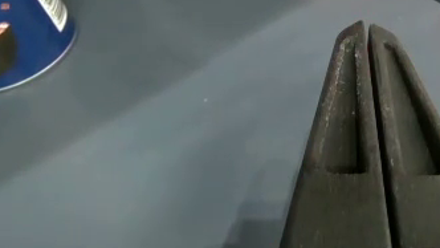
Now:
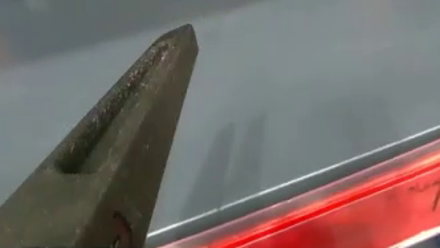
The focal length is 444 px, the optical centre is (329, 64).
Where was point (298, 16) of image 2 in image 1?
out of view
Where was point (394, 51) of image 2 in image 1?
out of view
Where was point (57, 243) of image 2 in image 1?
on the gripper
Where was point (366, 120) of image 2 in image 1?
out of view
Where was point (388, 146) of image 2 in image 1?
out of view
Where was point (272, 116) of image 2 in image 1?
out of view
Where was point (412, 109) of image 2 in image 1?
out of view
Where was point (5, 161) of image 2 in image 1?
out of view
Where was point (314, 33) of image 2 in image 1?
out of view
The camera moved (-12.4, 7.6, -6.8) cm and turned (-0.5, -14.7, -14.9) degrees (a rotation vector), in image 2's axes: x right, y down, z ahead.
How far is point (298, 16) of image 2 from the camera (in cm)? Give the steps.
Same point in image 1: out of view, so can't triangulate
Depth by eye ≈ 25.6 cm
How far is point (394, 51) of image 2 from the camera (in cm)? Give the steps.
Same point in image 1: out of view, so can't triangulate
Depth by eye ≈ 23.4 cm
